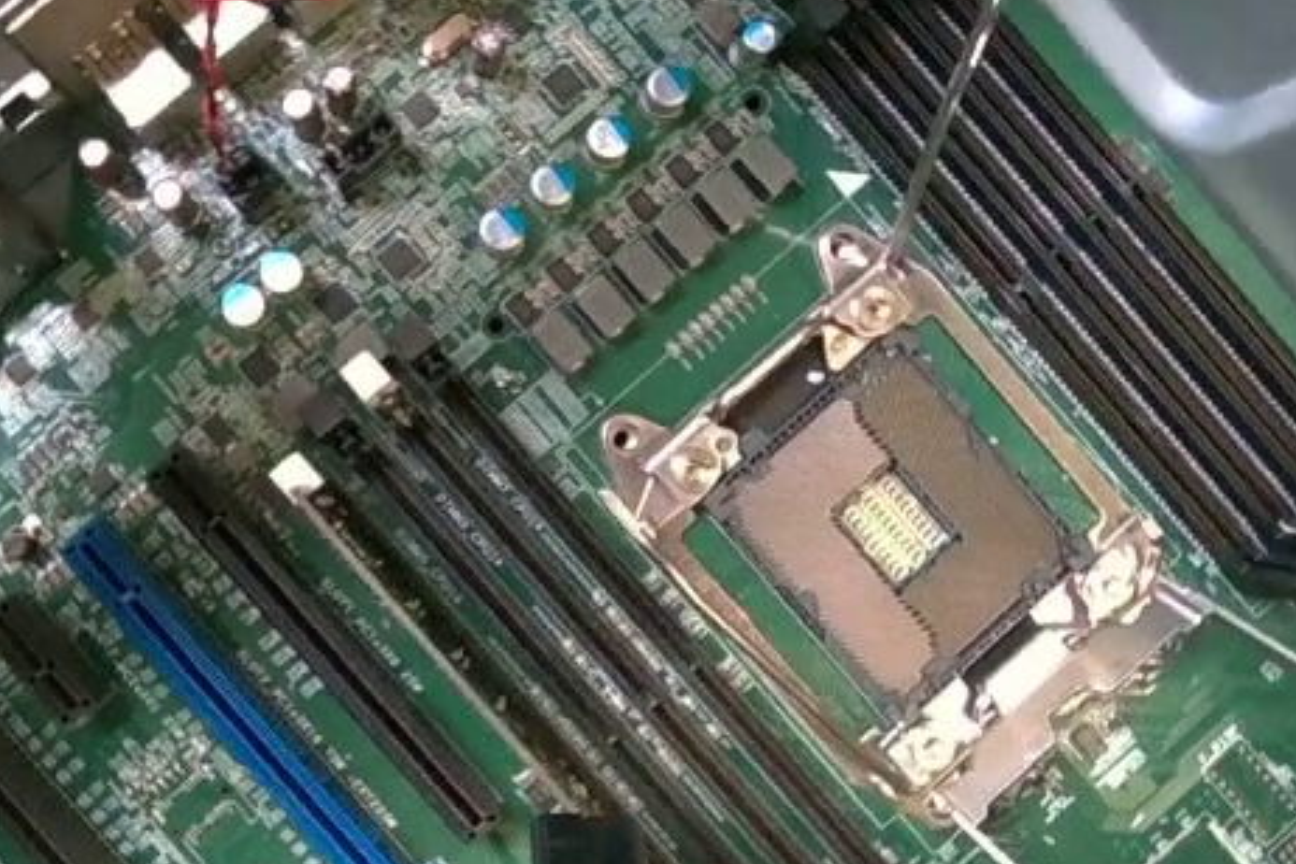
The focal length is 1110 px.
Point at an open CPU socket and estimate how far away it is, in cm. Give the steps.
Position in the image: (885, 520)
Edges: (747, 660), (1041, 404)
Span in pixels = √((1041 − 747)² + (660 − 404)²) = 390 px
True span ≈ 7.7 cm
Depth = focal length × true span ÷ span in pixels = 1110 × 7.7 ÷ 390 = 21.9 cm
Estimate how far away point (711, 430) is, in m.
0.212
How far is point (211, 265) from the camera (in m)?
0.211
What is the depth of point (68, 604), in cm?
20.9
